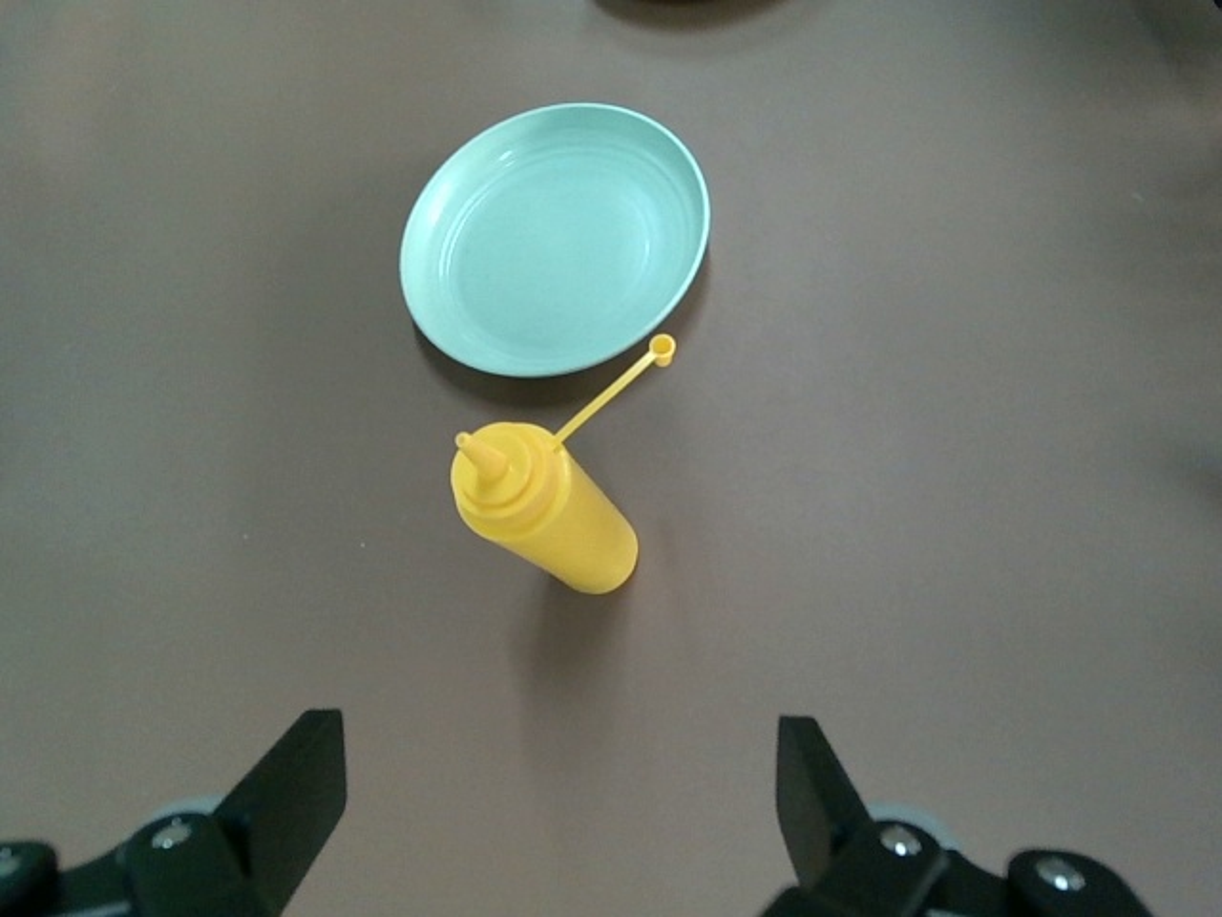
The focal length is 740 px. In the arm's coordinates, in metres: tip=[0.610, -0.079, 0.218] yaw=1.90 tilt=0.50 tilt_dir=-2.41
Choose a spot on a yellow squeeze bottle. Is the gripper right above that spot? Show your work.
Yellow squeeze bottle: at (524, 495)
Going straight down, the gripper lands at: (685, 726)
Gap right in the image ≈ -0.037 m
Gap up in the image ≈ 0.079 m
Image right, in the arm's axes = (cos(yaw), sin(yaw)) = (cos(1.90), sin(1.90)) = (-0.323, 0.946)
Image up, in the arm's axes = (-sin(yaw), cos(yaw)) = (-0.946, -0.323)
Move = gap right · image right + gap up · image up = -0.037 · (-0.323, 0.946) + 0.079 · (-0.946, -0.323) = (-0.063, -0.061) m
Goal = tip + move = (0.610, -0.079) + (-0.063, -0.061) = (0.547, -0.140) m
Distance to move = √((-0.063)² + (-0.061)²) = 0.088 m
Lined up (within 0.02 m)? 0.088 ≥ 0.02, so no
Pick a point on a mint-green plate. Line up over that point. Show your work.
Mint-green plate: at (558, 237)
Going straight down, the gripper lands at: (685, 726)
Gap right in the image ≈ -0.068 m
Gap up in the image ≈ 0.298 m
Image right, in the arm's axes = (cos(yaw), sin(yaw)) = (cos(1.90), sin(1.90)) = (-0.323, 0.946)
Image up, in the arm's axes = (-sin(yaw), cos(yaw)) = (-0.946, -0.323)
Move = gap right · image right + gap up · image up = -0.068 · (-0.323, 0.946) + 0.298 · (-0.946, -0.323) = (-0.260, -0.161) m
Goal = tip + move = (0.610, -0.079) + (-0.260, -0.161) = (0.350, -0.240) m
Distance to move = √((-0.260)² + (-0.161)²) = 0.306 m
Already lined up (within 0.02 m)? 0.306 ≥ 0.02, so no
